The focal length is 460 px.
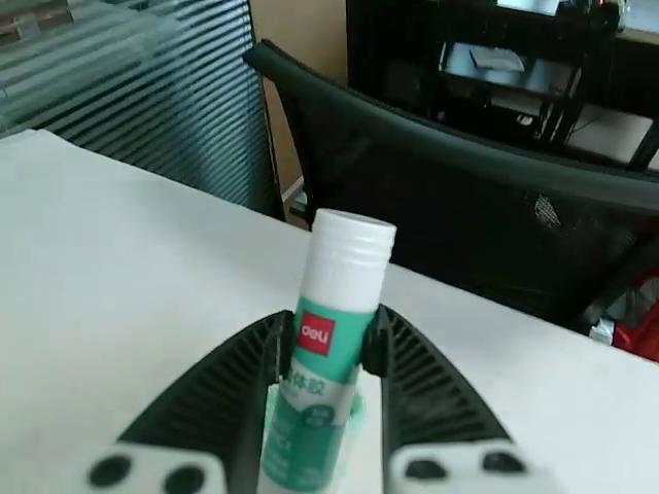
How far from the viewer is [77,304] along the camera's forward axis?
1.531 ft

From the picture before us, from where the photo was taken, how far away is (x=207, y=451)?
0.267ft

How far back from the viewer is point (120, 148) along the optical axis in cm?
93.8

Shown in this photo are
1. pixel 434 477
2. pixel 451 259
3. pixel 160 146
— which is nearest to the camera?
pixel 434 477

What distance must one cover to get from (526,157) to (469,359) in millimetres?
201

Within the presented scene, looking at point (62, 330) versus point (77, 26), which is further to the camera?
point (77, 26)

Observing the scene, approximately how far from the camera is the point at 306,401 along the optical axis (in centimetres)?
13.4

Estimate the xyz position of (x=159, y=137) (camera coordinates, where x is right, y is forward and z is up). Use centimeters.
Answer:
(-39.9, 103.1, 24.3)

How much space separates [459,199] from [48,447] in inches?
17.78

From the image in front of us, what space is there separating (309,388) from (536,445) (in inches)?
13.98

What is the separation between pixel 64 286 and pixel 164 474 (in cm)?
48.1

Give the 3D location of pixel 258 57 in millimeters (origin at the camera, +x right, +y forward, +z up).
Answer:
(-76, 441, 180)

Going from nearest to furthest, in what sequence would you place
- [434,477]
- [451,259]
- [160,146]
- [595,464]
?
[434,477], [595,464], [451,259], [160,146]

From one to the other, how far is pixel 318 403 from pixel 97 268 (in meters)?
0.444

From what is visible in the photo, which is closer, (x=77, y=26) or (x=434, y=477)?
(x=434, y=477)

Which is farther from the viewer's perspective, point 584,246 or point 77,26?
point 77,26

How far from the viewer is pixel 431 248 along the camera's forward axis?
2.019 feet

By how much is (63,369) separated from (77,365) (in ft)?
0.039

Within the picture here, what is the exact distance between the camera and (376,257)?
13.4 centimetres

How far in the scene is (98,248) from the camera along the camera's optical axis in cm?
51.8

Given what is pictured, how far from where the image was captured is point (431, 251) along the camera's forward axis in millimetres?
616

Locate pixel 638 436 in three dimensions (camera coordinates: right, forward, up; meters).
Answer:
(0.272, 0.421, -0.172)

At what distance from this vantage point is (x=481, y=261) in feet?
1.963
